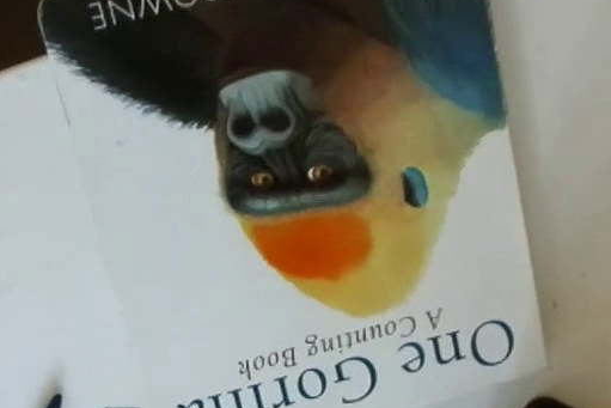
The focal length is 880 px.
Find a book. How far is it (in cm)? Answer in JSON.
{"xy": [281, 74], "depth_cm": 31.6}
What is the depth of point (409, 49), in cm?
31.8
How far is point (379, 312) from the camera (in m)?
0.337
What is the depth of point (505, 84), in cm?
33.6
